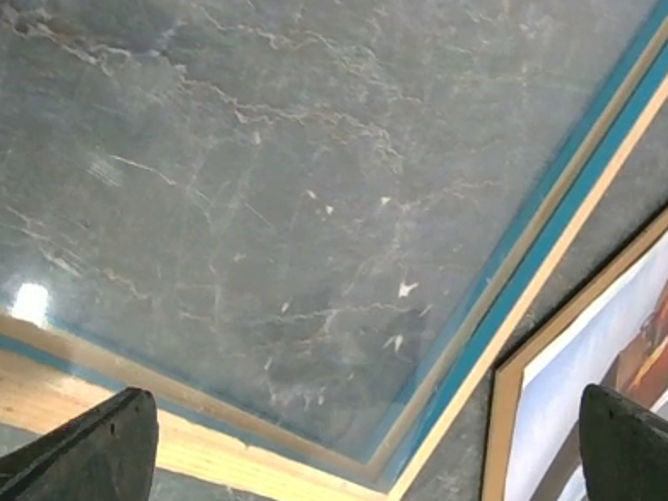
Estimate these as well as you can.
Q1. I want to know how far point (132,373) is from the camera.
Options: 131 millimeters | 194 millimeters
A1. 194 millimeters

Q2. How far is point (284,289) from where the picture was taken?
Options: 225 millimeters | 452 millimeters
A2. 225 millimeters

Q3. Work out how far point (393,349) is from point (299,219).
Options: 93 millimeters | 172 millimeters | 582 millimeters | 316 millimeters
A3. 93 millimeters

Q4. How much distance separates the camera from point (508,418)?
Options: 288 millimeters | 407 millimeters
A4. 407 millimeters

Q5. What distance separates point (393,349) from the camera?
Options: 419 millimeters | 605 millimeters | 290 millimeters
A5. 290 millimeters

